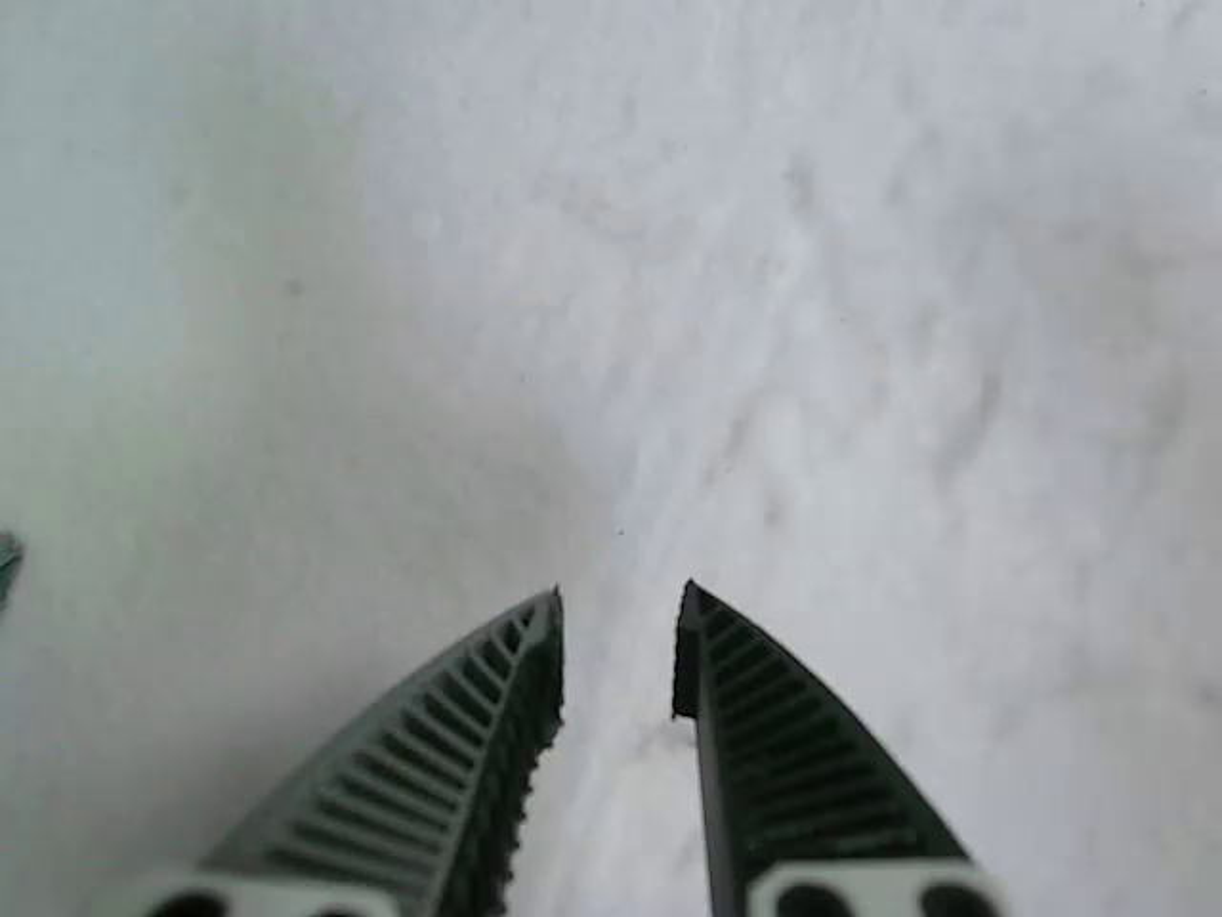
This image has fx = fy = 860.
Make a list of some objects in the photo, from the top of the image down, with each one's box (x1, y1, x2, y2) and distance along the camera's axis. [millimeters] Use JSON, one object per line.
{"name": "dark green object", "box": [0, 531, 23, 609], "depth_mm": 190}
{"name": "dark green object", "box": [672, 583, 966, 917], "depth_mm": 92}
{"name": "dark green object", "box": [204, 590, 563, 917], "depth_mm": 88}

